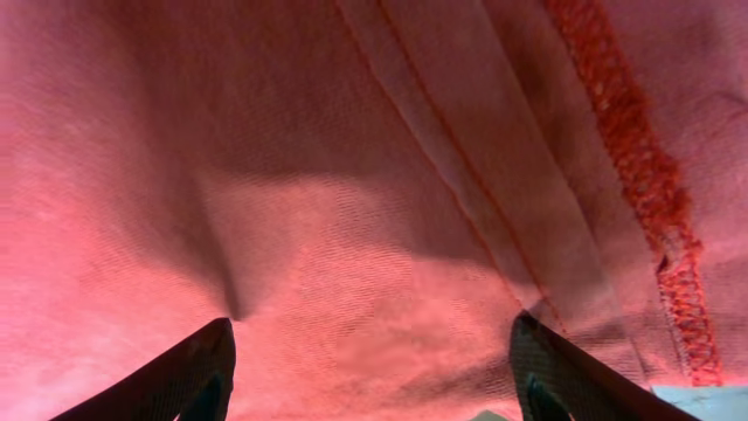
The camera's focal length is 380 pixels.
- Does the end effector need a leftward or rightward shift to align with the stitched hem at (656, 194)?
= right
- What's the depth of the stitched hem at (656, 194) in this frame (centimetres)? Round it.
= 7
